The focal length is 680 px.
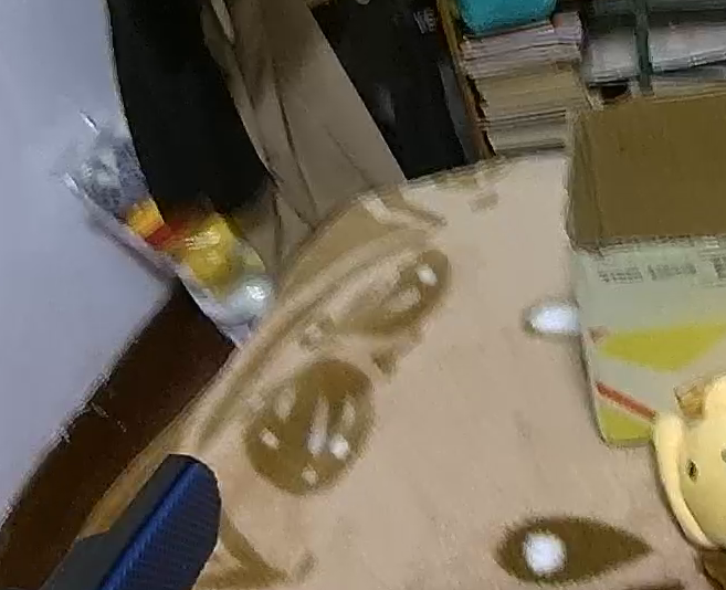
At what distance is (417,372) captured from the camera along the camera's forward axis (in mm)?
392

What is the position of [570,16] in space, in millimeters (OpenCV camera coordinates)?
(311, -437, 964)

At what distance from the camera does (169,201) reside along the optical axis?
3.451ft

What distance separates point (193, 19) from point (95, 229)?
418 mm

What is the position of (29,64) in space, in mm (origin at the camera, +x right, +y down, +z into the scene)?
(-574, -364, 996)

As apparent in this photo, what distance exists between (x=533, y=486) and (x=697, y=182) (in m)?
0.193

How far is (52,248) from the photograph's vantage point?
107.6cm

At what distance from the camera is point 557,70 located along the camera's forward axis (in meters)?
1.002

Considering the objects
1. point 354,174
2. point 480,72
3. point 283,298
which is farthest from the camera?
point 354,174

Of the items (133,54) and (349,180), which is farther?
(349,180)

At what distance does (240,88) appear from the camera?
103.1cm

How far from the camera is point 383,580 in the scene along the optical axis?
0.291 metres

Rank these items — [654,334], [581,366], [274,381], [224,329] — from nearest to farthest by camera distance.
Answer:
[654,334] < [581,366] < [274,381] < [224,329]

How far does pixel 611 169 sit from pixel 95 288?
3.341 feet

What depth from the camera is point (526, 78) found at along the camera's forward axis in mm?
1025

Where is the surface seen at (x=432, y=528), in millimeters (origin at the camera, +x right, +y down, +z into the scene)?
(29, 108, 302)

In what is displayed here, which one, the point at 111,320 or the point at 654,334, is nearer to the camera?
the point at 654,334

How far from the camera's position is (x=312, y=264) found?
0.567 metres

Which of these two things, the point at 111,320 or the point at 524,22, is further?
the point at 111,320

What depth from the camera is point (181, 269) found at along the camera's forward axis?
1174 mm

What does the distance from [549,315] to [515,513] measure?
13.4 centimetres

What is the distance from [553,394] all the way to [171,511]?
270 millimetres

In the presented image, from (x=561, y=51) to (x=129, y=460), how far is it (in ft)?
3.359
